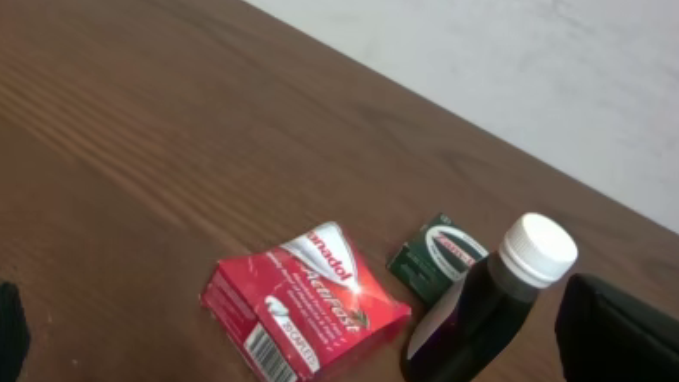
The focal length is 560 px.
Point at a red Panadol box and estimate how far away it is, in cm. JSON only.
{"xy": [296, 298], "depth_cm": 27.2}
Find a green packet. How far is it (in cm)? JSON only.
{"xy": [437, 254], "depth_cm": 36.0}
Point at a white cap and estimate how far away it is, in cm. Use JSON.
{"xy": [538, 251], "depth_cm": 25.6}
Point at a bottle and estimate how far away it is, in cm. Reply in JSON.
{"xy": [472, 322], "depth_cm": 27.4}
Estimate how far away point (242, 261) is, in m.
0.282
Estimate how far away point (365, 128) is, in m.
0.517
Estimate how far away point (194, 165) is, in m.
0.385
